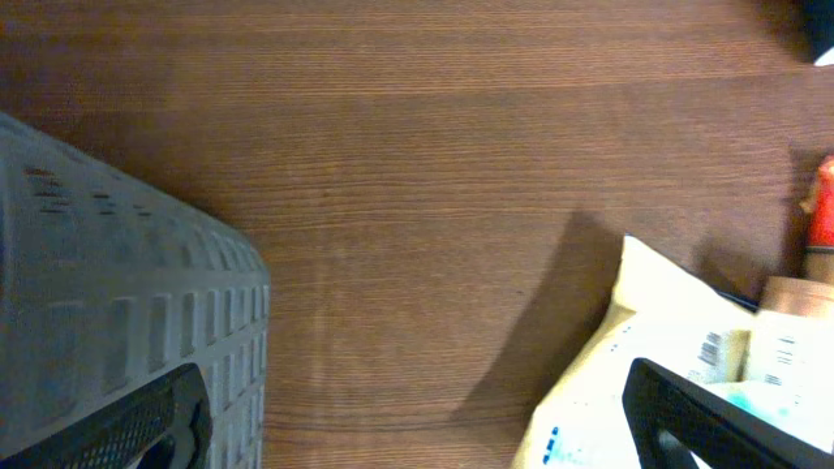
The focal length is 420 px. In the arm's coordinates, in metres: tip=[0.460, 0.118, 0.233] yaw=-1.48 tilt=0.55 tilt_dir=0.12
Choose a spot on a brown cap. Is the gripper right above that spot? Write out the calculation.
Brown cap: pixel (798, 297)
Spot straight below the gripper: (420, 307)
Gap right in the picture ~ 0.264 m
Gap up in the picture ~ 0.012 m
Picture right, in the arm's axes = (cos(yaw), sin(yaw)) = (cos(-1.48), sin(-1.48)) = (0.091, -0.996)
Picture up, in the arm's axes = (-sin(yaw), cos(yaw)) = (0.996, 0.091)
Move = gap right * picture right + gap up * picture up = 0.264 * (0.091, -0.996) + 0.012 * (0.996, 0.091) = (0.036, -0.262) m
Target = tip + move = (0.460, 0.118) + (0.036, -0.262) = (0.496, -0.144) m
Length of the move = sqrt(0.036**2 + (-0.262)**2) = 0.264 m
Lined up (within 0.02 m)? 0.264 >= 0.02, so no
